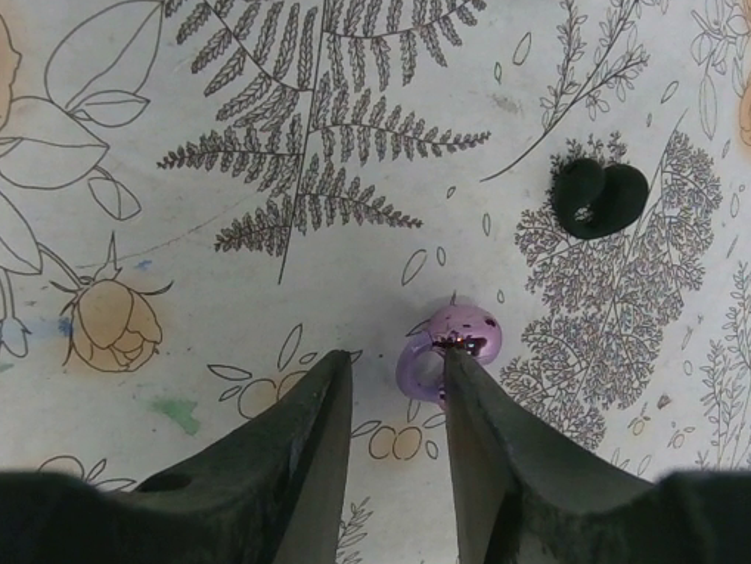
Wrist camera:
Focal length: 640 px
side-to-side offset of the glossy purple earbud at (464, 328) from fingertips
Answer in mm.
right 18 millimetres

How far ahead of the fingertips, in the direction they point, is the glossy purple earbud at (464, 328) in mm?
around 16 millimetres

